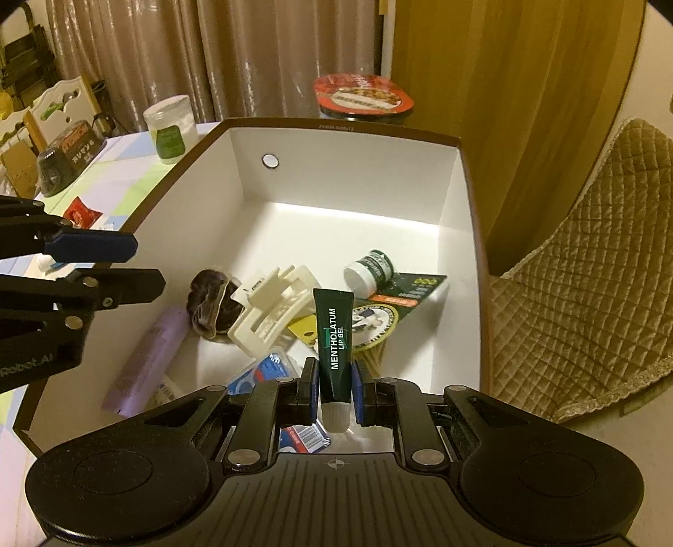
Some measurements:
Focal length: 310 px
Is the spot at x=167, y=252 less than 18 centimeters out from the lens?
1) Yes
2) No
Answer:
2
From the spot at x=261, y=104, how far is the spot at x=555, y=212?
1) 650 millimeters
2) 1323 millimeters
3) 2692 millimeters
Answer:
2
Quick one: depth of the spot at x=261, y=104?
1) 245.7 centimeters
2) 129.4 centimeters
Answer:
2
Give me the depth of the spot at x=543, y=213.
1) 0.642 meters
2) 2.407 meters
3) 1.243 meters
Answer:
1
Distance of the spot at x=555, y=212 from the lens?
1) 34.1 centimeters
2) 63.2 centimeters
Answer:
2
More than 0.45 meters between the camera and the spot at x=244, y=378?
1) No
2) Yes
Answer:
1
